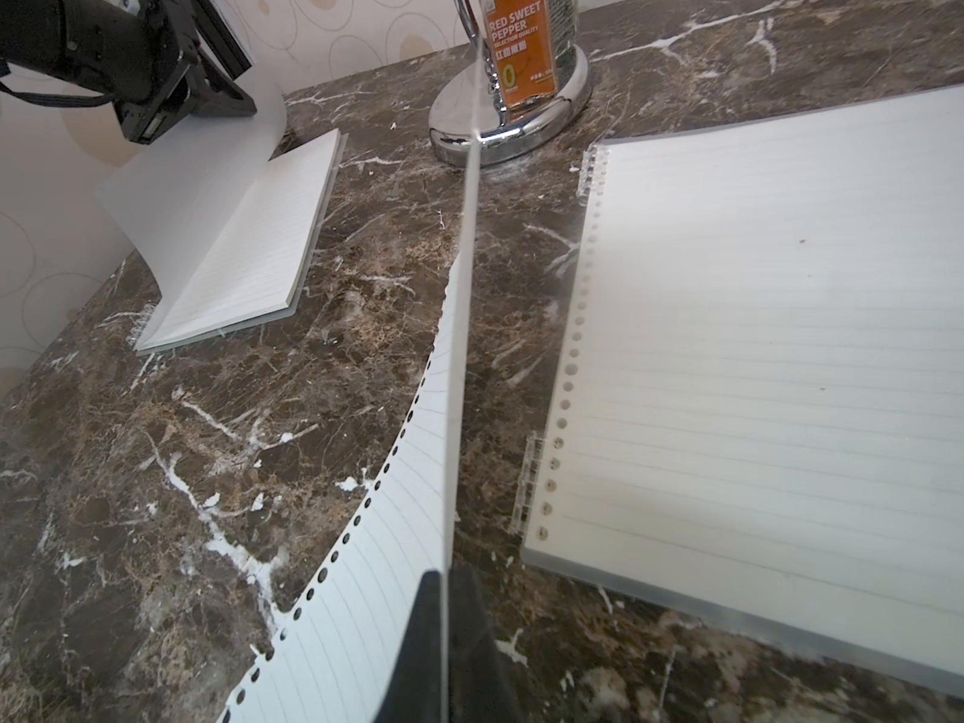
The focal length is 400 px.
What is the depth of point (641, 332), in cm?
20.2
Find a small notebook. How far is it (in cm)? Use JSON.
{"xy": [784, 473], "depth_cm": 15.3}
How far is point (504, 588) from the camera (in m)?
0.169
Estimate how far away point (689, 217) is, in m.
0.228
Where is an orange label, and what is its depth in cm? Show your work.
Pixel: (528, 79)
Edge pixels: (493, 56), (551, 47)
Apparent span = √((551 - 493)² + (56 - 47)²) = 59 px
Real span ≈ 4.1 cm
Distance from the camera = focal length · real span / apparent span = 400 · 4.1 / 59 = 27.8 cm
